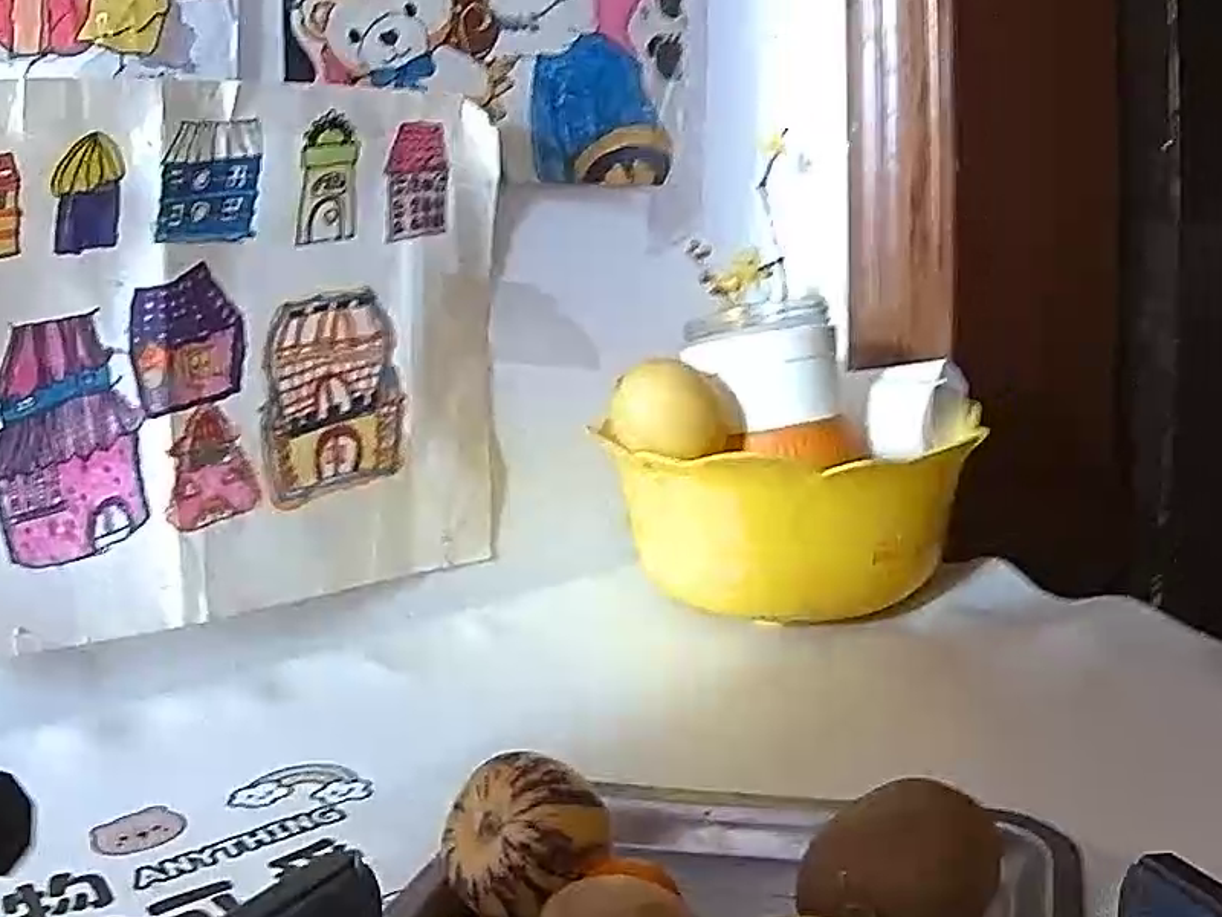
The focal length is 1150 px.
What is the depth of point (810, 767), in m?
0.444
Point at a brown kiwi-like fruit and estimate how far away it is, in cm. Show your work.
Location: (897, 867)
Edges: (821, 826), (993, 901)
Size in pixels = √((993 - 821)² + (901 - 826)²) = 188 px
Real size ≈ 5.2 cm
Distance = focal length × real size / size in pixels = 1150 × 5.2 / 188 = 31.8 cm
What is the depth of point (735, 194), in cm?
68.8
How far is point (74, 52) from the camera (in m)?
0.401
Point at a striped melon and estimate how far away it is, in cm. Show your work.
Location: (527, 839)
Edges: (457, 897), (581, 775)
Size in pixels = √((581 - 457)² + (897 - 775)²) = 174 px
Real size ≈ 5.2 cm
Distance = focal length × real size / size in pixels = 1150 × 5.2 / 174 = 34.4 cm
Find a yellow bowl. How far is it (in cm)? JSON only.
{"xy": [790, 523], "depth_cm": 54.1}
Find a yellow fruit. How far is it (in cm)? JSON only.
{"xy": [675, 411], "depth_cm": 53.4}
